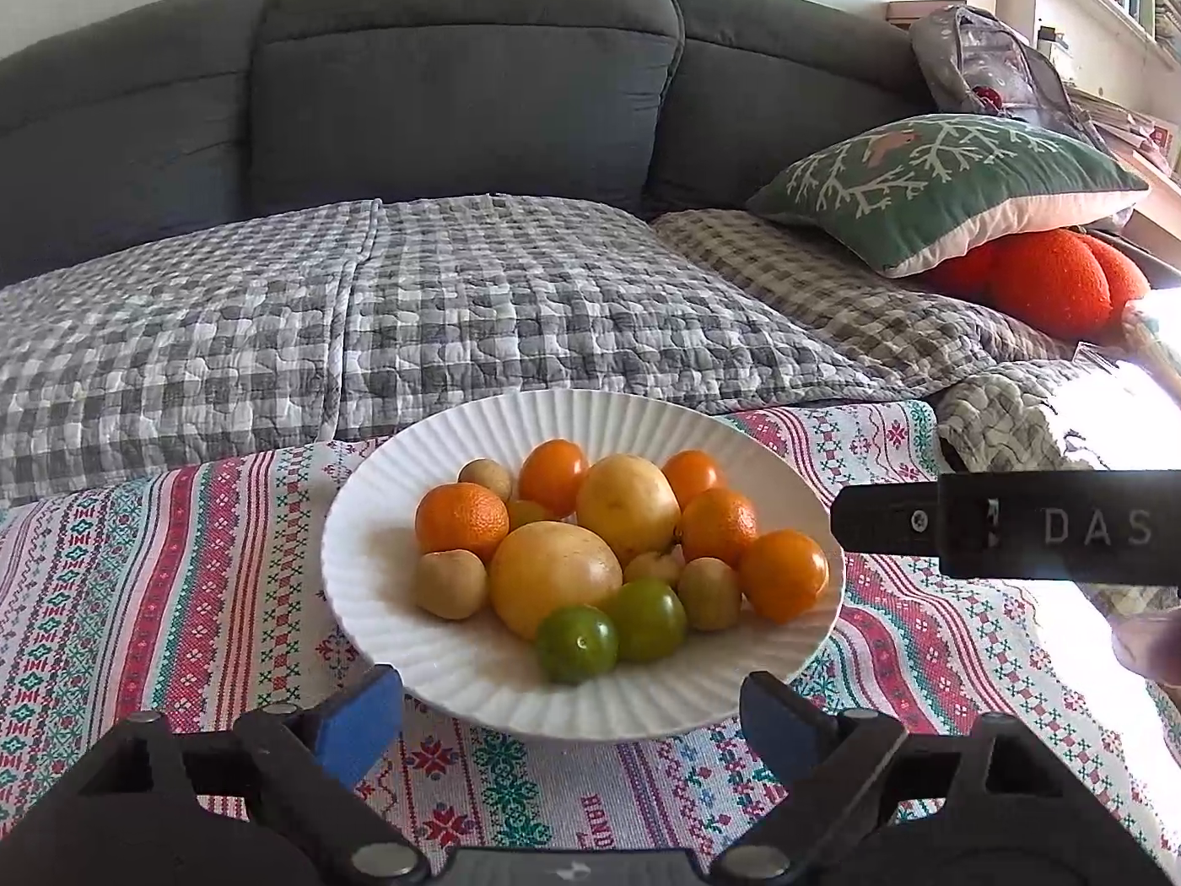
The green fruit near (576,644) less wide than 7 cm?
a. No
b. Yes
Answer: b. Yes
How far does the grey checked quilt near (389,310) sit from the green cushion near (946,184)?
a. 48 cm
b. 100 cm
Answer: a. 48 cm
